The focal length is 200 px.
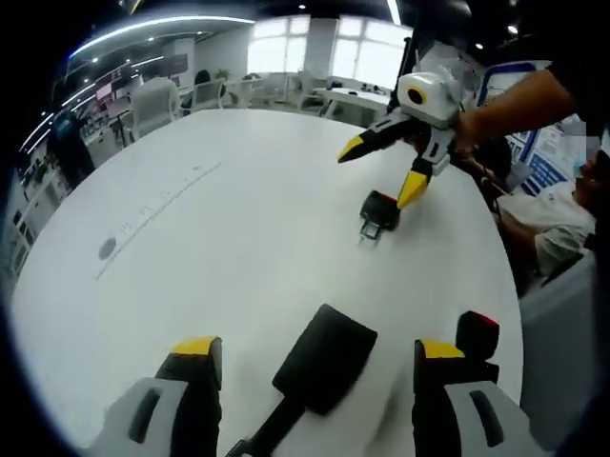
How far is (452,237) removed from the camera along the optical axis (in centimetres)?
26.7

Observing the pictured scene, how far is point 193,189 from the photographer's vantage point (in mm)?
269

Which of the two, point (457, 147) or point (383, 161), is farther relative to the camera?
point (383, 161)

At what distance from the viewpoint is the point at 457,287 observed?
0.674ft

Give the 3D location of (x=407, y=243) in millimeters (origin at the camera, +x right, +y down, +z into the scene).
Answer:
(122, -2, 244)

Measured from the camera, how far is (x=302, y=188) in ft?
0.965

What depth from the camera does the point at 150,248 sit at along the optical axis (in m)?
0.189

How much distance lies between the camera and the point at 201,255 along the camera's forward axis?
19.6 cm

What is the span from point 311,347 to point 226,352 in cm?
7.4

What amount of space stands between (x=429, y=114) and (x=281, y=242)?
248 millimetres

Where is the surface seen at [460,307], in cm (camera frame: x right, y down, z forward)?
(17.5, 7.5, 18.7)

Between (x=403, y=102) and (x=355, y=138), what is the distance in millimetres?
92

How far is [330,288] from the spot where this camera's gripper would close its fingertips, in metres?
0.077

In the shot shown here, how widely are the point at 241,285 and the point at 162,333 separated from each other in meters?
0.096

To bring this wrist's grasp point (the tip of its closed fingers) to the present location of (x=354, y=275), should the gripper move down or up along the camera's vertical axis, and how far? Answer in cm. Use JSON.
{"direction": "up", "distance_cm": 2.7}

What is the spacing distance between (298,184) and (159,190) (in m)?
0.246

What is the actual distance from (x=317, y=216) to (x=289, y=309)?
0.129 metres

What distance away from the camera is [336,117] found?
2.003m

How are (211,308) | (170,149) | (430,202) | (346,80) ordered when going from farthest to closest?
(346,80)
(170,149)
(430,202)
(211,308)

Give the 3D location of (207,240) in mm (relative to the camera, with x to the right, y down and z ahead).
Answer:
(-124, -5, 210)

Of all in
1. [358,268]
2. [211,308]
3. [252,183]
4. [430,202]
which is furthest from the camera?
[430,202]

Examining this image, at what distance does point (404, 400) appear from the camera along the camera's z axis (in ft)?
0.400

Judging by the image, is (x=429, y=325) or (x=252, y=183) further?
(x=252, y=183)

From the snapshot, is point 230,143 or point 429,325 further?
point 230,143

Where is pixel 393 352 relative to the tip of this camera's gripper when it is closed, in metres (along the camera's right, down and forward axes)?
(0.067, 0.038, 0.037)

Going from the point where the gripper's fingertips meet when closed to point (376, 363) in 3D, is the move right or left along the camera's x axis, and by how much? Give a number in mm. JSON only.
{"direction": "right", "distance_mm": 50}

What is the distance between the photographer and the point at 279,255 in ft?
0.686
